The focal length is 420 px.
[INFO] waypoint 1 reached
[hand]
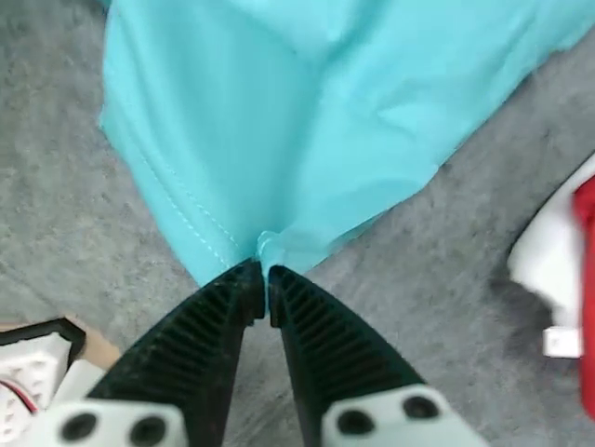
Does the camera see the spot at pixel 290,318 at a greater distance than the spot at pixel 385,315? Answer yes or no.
No.
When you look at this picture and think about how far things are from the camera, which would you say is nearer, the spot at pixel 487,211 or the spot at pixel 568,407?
The spot at pixel 487,211.
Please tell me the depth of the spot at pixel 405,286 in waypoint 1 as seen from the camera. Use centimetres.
21.4 cm.
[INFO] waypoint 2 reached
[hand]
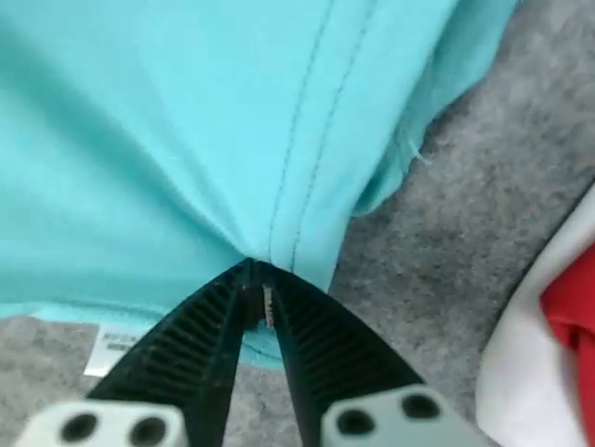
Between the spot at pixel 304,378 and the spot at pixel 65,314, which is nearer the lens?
The spot at pixel 304,378.
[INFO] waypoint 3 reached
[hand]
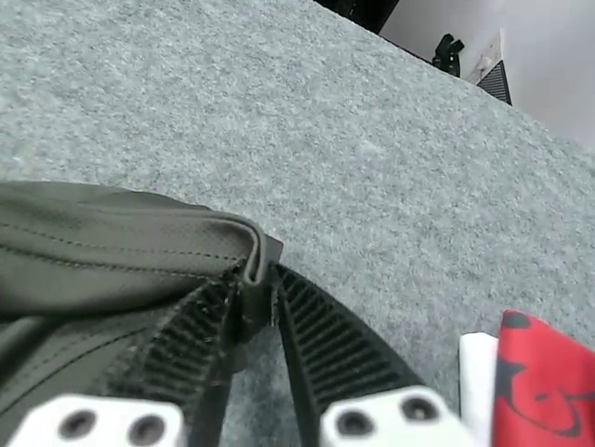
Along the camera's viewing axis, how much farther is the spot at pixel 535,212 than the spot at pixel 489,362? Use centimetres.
7.6 cm.
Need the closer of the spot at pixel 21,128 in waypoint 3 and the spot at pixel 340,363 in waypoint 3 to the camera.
The spot at pixel 340,363 in waypoint 3.
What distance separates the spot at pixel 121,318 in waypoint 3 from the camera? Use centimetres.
14.6 cm.
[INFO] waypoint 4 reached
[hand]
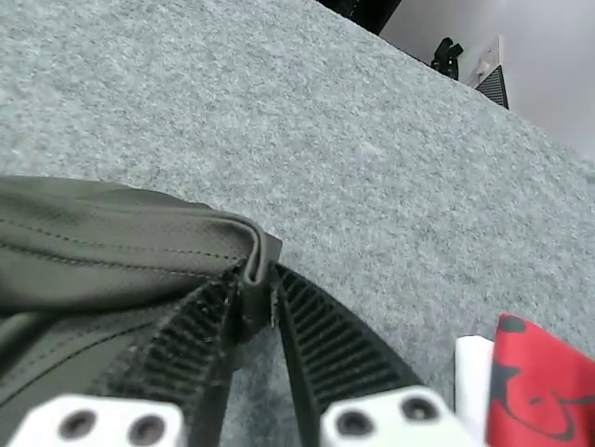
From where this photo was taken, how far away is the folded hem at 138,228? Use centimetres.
15.3 cm.
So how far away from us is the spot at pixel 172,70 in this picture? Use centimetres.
22.9 cm.
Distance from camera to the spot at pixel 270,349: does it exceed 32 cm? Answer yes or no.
No.
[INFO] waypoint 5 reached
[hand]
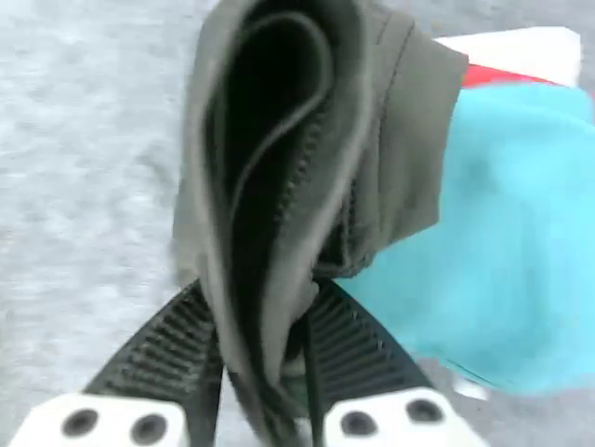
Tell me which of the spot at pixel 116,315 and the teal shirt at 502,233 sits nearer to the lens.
The teal shirt at 502,233.
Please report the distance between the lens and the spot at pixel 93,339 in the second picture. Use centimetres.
13.8 cm.
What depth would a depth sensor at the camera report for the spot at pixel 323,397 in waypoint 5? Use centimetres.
8.5 cm.
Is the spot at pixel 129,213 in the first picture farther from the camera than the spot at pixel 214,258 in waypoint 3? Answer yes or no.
Yes.
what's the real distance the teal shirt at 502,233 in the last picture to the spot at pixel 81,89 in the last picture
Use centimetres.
23.6 cm.
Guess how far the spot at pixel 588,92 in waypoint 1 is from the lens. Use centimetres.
19.3 cm.
